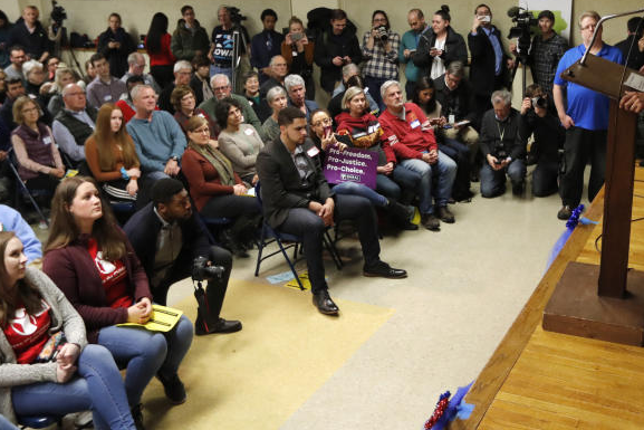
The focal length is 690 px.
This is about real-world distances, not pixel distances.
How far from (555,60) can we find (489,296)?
387 cm

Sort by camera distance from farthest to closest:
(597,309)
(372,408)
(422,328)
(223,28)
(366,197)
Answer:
(223,28)
(366,197)
(422,328)
(372,408)
(597,309)

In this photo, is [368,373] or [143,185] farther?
[143,185]

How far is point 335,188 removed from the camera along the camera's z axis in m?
4.95

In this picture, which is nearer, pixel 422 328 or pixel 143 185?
pixel 422 328

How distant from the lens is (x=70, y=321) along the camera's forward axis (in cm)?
282

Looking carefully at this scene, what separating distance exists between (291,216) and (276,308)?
0.57 metres

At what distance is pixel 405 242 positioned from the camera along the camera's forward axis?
5.29m

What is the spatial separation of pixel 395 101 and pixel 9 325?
3.70 metres

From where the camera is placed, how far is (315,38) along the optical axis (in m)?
8.84

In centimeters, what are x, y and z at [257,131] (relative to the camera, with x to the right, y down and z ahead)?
(-54, -70, 578)

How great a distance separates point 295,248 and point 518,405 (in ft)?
9.64

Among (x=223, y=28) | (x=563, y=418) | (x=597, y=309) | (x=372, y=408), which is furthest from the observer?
(x=223, y=28)

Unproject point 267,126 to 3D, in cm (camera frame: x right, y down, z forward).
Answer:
(-44, -71, 557)

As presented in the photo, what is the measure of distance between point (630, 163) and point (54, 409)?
91.0 inches

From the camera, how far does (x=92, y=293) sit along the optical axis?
9.83ft

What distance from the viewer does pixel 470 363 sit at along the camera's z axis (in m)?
3.53

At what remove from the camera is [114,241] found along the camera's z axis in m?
3.09

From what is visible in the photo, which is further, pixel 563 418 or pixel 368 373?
pixel 368 373

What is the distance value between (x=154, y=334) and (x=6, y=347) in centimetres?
58

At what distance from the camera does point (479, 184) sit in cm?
673

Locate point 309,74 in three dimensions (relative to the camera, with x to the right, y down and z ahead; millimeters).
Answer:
(-153, -1808, 8817)

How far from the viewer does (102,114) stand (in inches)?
191
